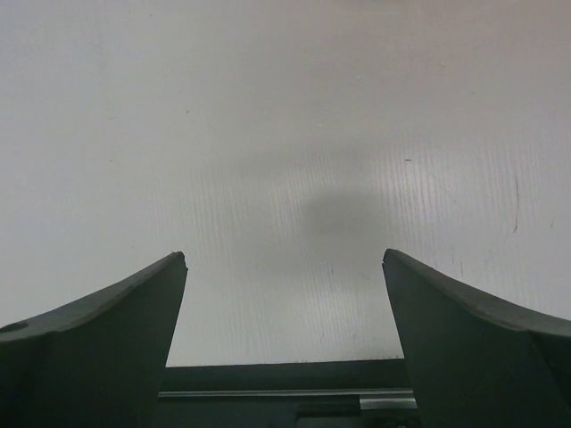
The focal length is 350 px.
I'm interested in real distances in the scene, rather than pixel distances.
The distance separating the point at [336, 415] and the point at [409, 192] is roughly 0.226 m.
The distance from the camera to the point at [302, 256] is 0.328 m.
The depth of the point at [171, 395] is 0.373 m.
